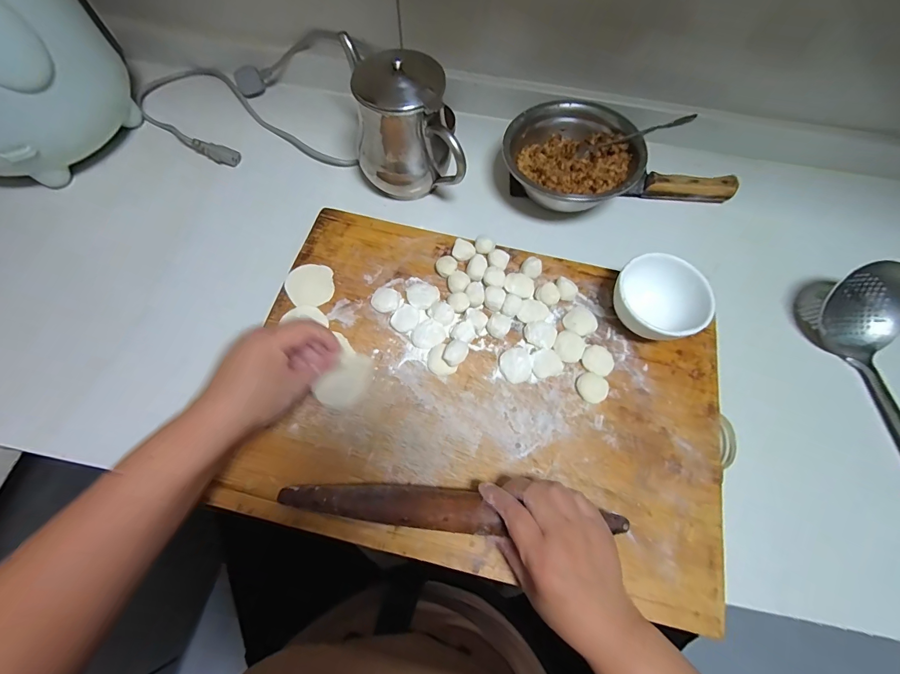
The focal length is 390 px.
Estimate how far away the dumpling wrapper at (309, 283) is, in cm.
44.9
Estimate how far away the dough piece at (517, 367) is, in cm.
41.6
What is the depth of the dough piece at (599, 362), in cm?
41.9
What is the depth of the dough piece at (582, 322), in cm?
43.7
